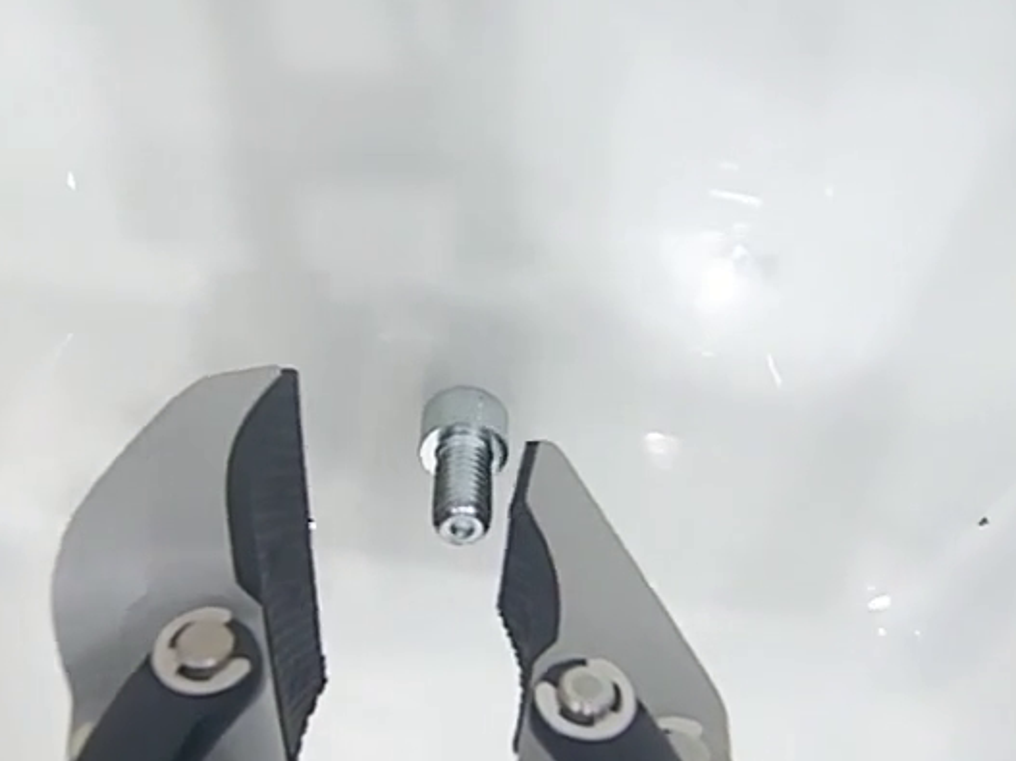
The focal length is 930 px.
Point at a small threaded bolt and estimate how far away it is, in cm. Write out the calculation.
Pixel: (463, 453)
Edges: (464, 388), (464, 544)
Size in the image = 544 − 388 = 156 px
Physical size ≈ 2.2 cm
Depth = focal length × physical size / size in the image = 930 × 2.2 / 156 = 13.1 cm
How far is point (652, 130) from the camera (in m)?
0.103
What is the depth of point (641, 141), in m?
0.104
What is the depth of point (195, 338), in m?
0.125
